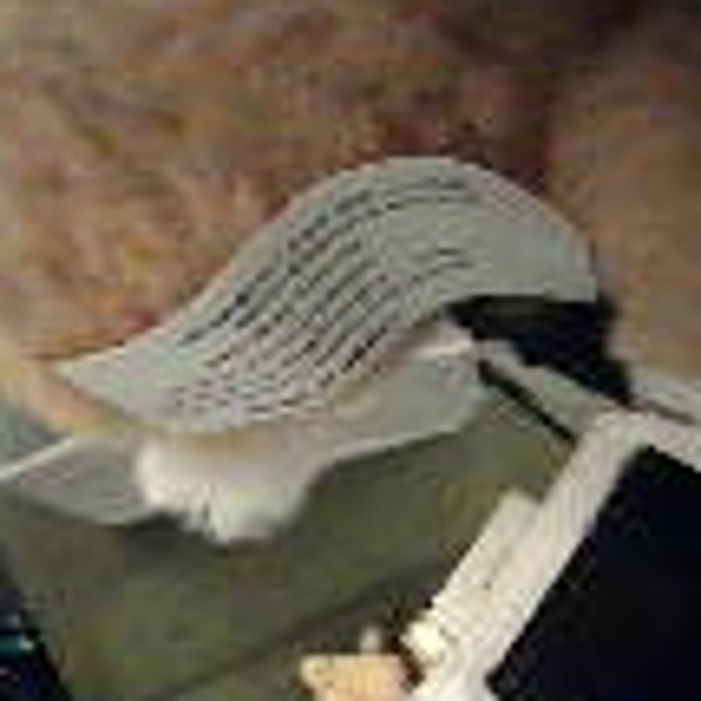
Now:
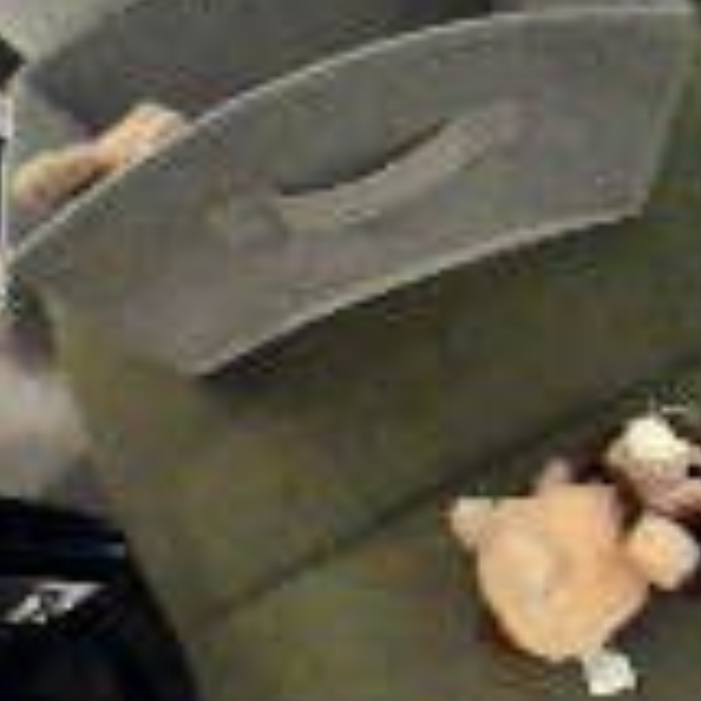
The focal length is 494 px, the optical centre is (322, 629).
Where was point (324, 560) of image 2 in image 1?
[207, 681]
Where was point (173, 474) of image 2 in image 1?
[88, 604]
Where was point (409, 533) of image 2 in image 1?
[270, 668]
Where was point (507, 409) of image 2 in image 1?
[342, 580]
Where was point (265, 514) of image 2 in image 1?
[164, 644]
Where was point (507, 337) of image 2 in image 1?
[347, 524]
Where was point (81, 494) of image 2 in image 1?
out of view
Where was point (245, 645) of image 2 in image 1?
out of view
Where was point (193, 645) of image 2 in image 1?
out of view
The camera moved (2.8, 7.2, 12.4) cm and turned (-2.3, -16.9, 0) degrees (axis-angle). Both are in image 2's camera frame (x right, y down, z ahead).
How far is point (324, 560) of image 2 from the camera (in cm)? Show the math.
Match in image 1: (207, 681)
Lens distortion: small
Corrected for the turn = (207, 681) rotated by (2.3, 16.9, 0) degrees = (355, 660)
Shift in y = 660 - 560 = 100 px
Pixels from centre = 660 - 629 = 31 px
Depth = (focal length * move down - pixels from centre * move ahead) / shift = (494 * 7.2 - 31 * 12.4) / 100 = (3556.8 - 384.4) / 100 = 3172.4 / 100 = 31.7 cm
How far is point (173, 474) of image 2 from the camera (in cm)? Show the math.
Match in image 1: (88, 604)
Lens distortion: too large to triangulate
Estimated depth ~ 34.4 cm
